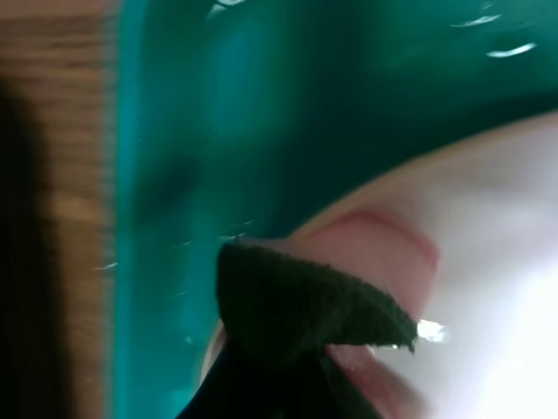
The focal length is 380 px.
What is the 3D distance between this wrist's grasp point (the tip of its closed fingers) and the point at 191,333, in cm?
3.3

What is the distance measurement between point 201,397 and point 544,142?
78mm

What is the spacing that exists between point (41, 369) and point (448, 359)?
15.0 cm

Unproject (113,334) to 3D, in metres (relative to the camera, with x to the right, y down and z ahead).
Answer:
(-0.058, 0.044, 0.129)

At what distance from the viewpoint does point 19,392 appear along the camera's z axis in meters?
0.16

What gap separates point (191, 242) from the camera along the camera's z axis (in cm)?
10.5

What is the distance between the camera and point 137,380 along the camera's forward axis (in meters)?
0.14

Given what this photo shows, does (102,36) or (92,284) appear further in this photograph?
(92,284)

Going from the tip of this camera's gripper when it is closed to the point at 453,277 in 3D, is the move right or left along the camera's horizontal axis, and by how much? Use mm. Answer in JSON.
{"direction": "right", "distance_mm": 45}

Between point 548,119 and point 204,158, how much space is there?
2.87 inches

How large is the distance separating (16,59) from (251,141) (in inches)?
2.66

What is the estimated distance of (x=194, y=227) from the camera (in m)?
0.10

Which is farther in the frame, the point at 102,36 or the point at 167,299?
the point at 167,299

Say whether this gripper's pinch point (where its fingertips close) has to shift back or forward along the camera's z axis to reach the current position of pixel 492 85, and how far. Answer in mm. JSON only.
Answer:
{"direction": "back", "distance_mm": 22}

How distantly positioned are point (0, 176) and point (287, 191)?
0.09 metres

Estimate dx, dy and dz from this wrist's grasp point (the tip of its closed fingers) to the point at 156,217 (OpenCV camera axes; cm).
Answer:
(-3.0, -3.2, 0.9)

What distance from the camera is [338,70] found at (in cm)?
7.9

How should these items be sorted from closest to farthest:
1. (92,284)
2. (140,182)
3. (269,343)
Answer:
(269,343) < (140,182) < (92,284)

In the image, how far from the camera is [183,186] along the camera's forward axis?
9.8cm

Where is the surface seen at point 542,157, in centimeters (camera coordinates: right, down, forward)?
(5.2, -1.0, 7.6)

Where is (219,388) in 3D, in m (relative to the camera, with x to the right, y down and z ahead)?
(-0.010, 0.030, 0.062)

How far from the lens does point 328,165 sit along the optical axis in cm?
8.8

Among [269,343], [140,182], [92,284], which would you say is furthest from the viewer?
[92,284]

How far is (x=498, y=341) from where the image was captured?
0.303ft

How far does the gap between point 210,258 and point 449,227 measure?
61mm

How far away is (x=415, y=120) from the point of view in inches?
3.11

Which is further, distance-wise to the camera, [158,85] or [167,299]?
[167,299]
